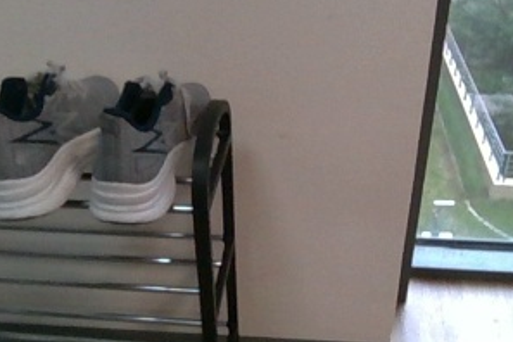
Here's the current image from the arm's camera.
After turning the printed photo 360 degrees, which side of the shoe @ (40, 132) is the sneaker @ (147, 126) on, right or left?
right
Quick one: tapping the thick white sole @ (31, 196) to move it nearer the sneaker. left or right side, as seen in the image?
left
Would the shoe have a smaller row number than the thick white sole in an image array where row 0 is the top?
yes
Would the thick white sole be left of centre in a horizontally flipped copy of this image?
no
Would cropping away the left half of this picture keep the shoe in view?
no
